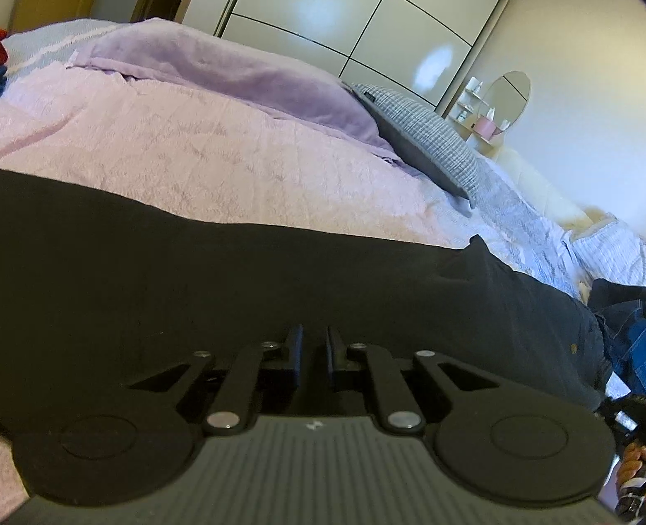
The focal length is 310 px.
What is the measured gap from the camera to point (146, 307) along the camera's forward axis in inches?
5.53

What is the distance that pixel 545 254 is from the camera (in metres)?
0.75

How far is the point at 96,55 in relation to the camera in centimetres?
36.5

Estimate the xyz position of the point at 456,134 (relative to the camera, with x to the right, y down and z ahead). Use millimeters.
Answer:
(350, -332, 708)

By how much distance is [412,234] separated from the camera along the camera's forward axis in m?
0.48

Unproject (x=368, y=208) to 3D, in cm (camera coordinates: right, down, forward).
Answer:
(7.0, -8.2, 46.3)

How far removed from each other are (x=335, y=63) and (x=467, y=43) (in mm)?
1095

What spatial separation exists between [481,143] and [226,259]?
2000 millimetres

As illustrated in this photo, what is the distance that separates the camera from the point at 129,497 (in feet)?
0.11

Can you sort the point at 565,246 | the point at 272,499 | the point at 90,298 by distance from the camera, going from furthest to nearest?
the point at 565,246
the point at 90,298
the point at 272,499

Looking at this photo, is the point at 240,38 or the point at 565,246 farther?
the point at 240,38

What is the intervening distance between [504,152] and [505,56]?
3.269ft

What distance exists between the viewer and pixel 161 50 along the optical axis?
17.16 inches

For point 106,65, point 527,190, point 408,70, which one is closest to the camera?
point 106,65

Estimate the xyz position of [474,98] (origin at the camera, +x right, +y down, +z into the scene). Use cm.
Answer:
(110.7, -117.3, 182.1)

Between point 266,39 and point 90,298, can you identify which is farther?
point 266,39

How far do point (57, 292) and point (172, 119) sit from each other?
346 mm

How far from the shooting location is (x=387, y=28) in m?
1.69

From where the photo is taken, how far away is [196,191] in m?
0.27

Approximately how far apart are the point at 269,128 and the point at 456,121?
1938mm

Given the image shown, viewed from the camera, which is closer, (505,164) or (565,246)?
(565,246)

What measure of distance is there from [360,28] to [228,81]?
1.76 metres

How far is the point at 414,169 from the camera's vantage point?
0.70 meters
